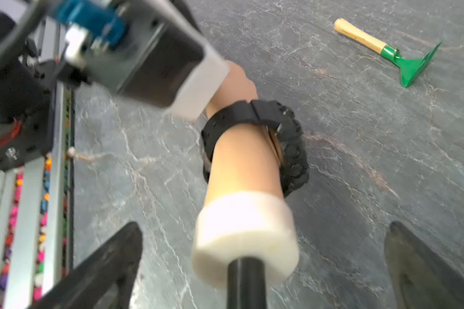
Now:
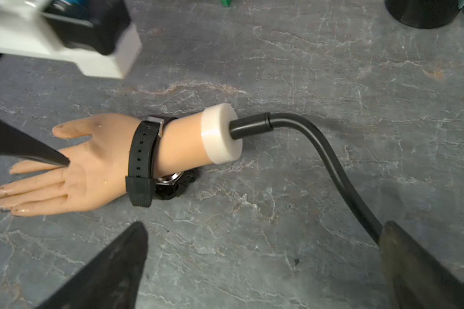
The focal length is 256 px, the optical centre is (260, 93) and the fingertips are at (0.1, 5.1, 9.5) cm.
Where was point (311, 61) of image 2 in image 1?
out of view
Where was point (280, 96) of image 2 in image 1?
[442, 231]
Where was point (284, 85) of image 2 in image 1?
[452, 221]
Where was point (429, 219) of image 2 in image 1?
out of view
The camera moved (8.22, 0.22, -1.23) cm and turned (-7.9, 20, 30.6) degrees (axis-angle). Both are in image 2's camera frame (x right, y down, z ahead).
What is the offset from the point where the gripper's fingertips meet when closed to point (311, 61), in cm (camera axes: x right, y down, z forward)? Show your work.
Match in image 1: out of view, so can't triangulate
Estimated depth ≈ 32.8 cm
Right of the camera ≈ 6.5 cm
Down from the camera ≈ -3.9 cm
From the fingertips = (right, down, depth) - fingertips = (6.5, -3.9, 32.8) - (0.1, 5.1, 9.5) = (6.4, -9.0, 23.3) cm
Is that point where the fingertips would close? no
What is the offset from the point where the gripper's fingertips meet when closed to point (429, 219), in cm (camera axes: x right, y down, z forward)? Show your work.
Match in image 1: out of view, so can't triangulate
Estimated depth ≈ 22.5 cm
Right of the camera ≈ 14.8 cm
Down from the camera ≈ 10.3 cm
From the fingertips = (right, down, depth) - fingertips = (14.8, 10.3, 22.5) - (0.1, 5.1, 9.5) = (14.7, 5.2, 13.0) cm
Is that point where the fingertips would close? no
